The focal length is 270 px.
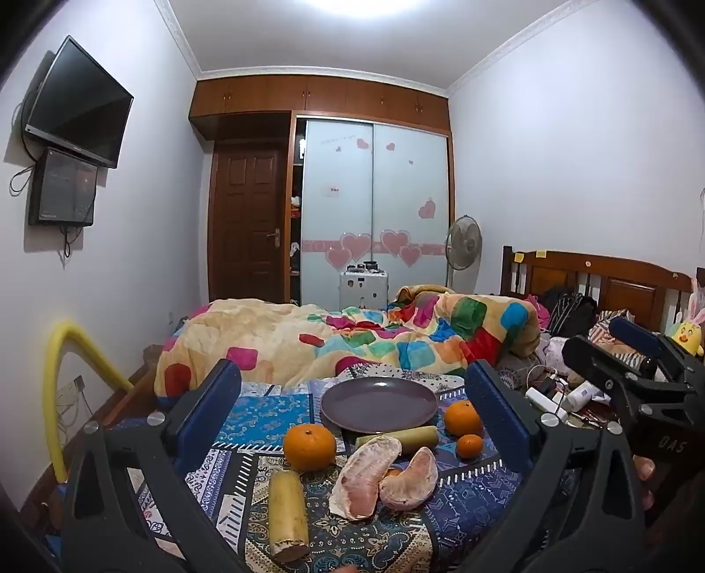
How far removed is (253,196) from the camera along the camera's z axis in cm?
260.5

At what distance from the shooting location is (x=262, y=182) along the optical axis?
8.535 ft

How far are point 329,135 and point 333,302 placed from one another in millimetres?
1473

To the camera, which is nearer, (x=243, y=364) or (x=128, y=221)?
(x=243, y=364)

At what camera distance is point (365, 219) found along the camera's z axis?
89.13 inches

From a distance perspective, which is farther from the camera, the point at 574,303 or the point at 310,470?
the point at 574,303

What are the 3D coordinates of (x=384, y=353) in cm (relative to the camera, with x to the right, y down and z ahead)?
(8.8, 19.9, 76.0)

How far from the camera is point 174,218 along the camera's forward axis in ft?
6.166

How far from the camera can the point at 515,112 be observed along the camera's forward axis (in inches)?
54.32

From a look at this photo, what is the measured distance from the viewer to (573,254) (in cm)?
110.3

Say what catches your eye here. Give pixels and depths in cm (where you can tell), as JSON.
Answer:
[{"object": "bright quilt", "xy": [353, 339]}, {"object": "patterned cloth", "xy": [273, 410], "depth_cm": 40.6}, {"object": "purple plate", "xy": [379, 403], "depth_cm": 43.3}, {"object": "small orange", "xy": [469, 446], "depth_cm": 27.3}, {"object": "large orange", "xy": [309, 448], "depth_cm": 26.4}]

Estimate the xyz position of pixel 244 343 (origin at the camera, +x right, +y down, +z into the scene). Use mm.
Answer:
(-317, 172, 732)

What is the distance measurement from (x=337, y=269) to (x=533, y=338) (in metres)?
1.701

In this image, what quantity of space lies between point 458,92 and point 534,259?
182.3 centimetres

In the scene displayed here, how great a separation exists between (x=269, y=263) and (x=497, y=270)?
2149mm

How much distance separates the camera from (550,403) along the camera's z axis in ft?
1.869

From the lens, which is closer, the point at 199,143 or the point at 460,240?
the point at 460,240

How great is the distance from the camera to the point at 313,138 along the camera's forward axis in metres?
2.106
